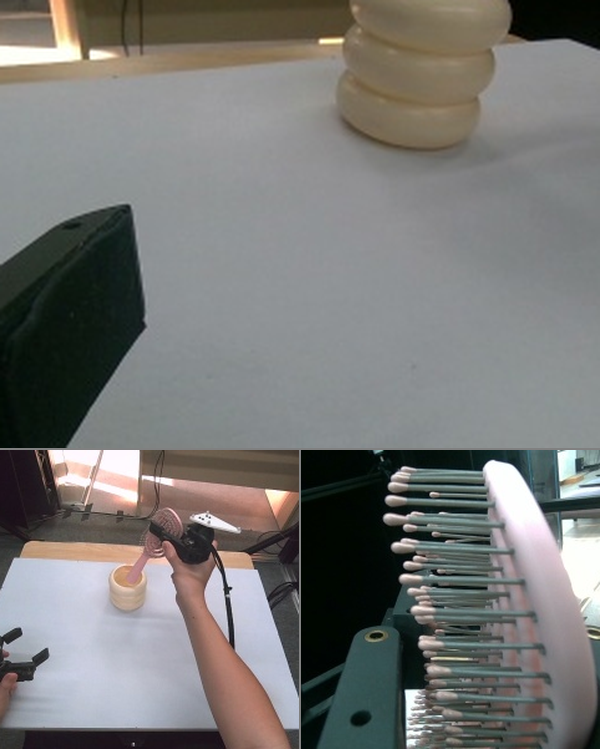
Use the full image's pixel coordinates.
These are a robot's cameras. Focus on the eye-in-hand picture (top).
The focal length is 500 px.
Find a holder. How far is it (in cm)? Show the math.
Location: (426, 56)
Edge pixels: (342, 47), (492, 69)
Size in the image = √((492 - 342)² + (69 - 47)²) = 152 px
Physical size ≈ 9.6 cm
Depth = focal length · physical size / size in the image = 500 · 9.6 / 152 = 31.6 cm
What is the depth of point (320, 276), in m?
0.22
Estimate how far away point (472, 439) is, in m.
0.16
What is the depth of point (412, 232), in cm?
25.4
